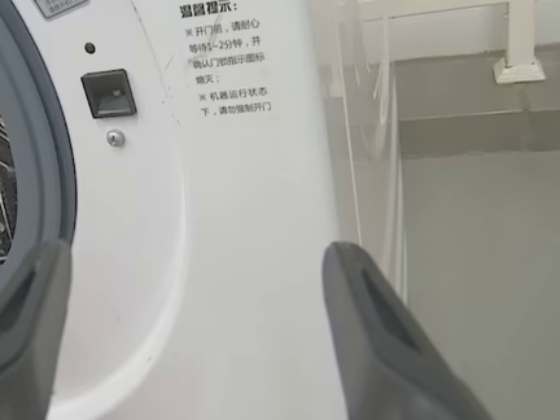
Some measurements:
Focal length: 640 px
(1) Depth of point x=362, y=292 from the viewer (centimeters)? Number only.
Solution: 8.8
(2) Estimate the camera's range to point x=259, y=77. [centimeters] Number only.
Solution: 23.9
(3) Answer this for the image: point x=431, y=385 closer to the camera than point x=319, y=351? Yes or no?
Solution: Yes.
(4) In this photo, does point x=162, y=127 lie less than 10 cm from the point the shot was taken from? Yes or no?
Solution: No.
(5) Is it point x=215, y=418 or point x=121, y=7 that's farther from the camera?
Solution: point x=215, y=418
